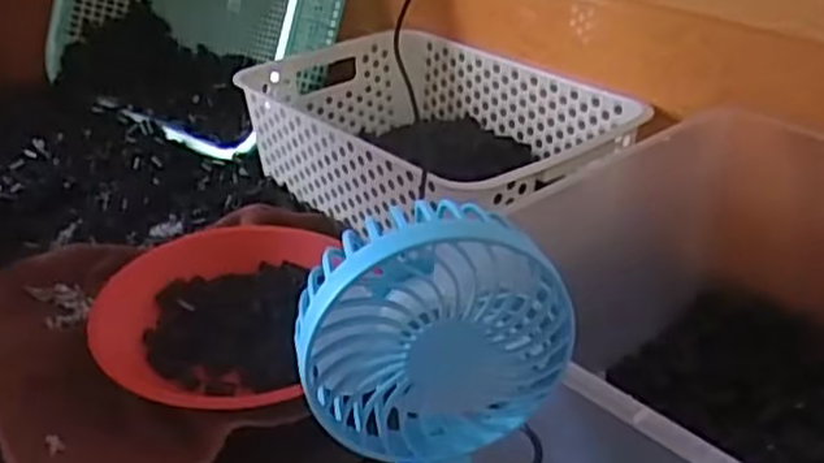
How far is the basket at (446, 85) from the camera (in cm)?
72.5
